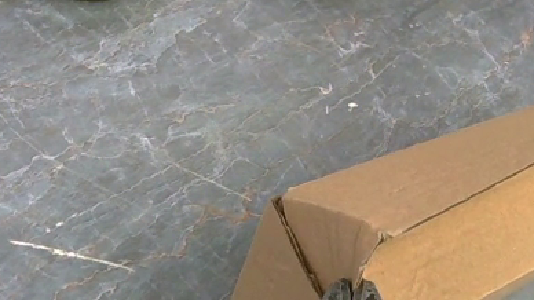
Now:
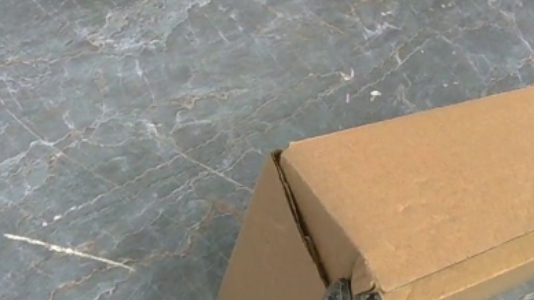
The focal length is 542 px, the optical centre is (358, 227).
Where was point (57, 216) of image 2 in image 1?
[59, 223]
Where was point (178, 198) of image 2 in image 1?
[172, 204]
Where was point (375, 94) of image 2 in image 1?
[352, 105]
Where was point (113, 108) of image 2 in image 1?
[109, 124]
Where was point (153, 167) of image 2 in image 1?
[148, 176]
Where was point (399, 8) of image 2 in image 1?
[371, 29]
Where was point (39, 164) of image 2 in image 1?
[41, 176]
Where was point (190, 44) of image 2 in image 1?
[178, 66]
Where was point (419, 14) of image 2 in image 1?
[389, 33]
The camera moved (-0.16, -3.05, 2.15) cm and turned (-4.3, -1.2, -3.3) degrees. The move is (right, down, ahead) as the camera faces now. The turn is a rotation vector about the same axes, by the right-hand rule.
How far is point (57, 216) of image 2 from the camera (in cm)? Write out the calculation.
In image 1: (59, 223)
Lens distortion: small
Without the rotation = (59, 223) rotated by (4.3, 1.2, 3.3) degrees = (74, 166)
Disparity in y = 166 − 216 = -50 px
Pixels from centre = 166 − 227 = -61 px
Depth = (focal length × move down − pixels from centre × move ahead) / disparity = (542 × (-3.05) − (-61) × 2.15) / (-50) = (-1653.1 − (-131.15)) / (-50) = -1521.95 / (-50) = 30.4 cm
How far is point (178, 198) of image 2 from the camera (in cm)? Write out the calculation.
In image 1: (172, 204)
Lens distortion: small
Without the rotation = (172, 204) rotated by (4.3, 1.2, 3.3) degrees = (186, 153)
Disparity in y = 153 − 198 = -45 px
Pixels from centre = 153 − 227 = -74 px
Depth = (focal length × move down − pixels from centre × move ahead) / disparity = (542 × (-3.05) − (-74) × 2.15) / (-45) = (-1653.1 − (-159.1)) / (-45) = -1494 / (-45) = 33.2 cm
